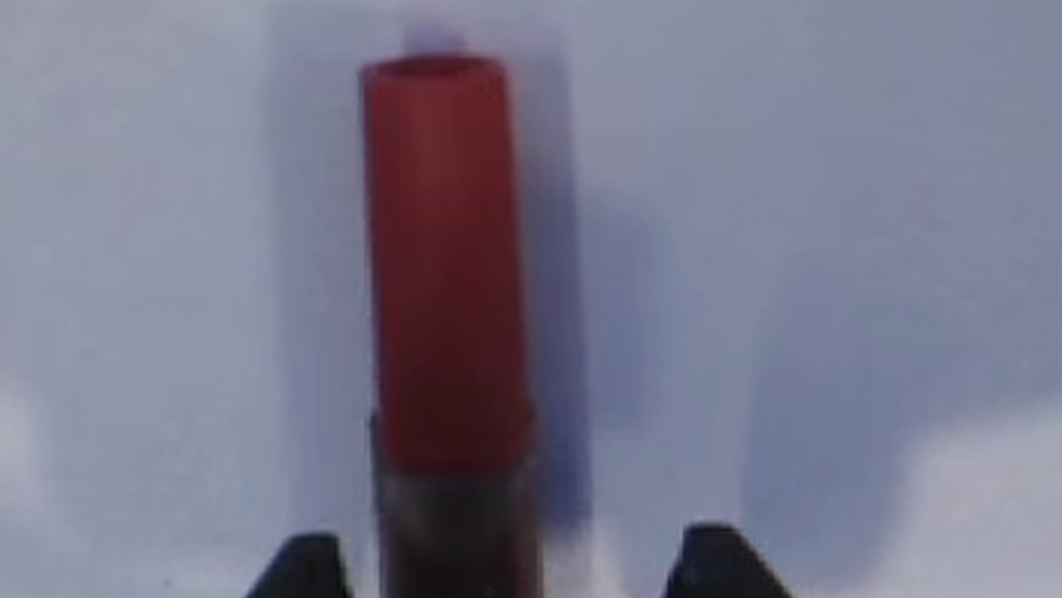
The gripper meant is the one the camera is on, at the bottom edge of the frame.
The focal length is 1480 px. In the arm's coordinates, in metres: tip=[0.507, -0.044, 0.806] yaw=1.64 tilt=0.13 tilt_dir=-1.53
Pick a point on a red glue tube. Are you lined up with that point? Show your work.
Red glue tube: at (450, 502)
Spot straight below the gripper: (496, 574)
Offset right in the picture: about -0.004 m
Offset up in the picture: about 0.006 m
Picture right, in the arm's axes = (cos(yaw), sin(yaw)) = (cos(1.64), sin(1.64)) = (-0.069, 0.998)
Picture up, in the arm's axes = (-sin(yaw), cos(yaw)) = (-0.998, -0.069)
Move = offset right * picture right + offset up * picture up = -0.004 * (-0.069, 0.998) + 0.006 * (-0.998, -0.069) = (-0.006, -0.004) m
New position = tip + move = (0.507, -0.044) + (-0.006, -0.004) = (0.501, -0.048) m
Distance to move = sqrt((-0.006)^2 + (-0.004)^2) = 0.007 m
Lined up (within 0.02 m)? 0.007 < 0.02, so yes
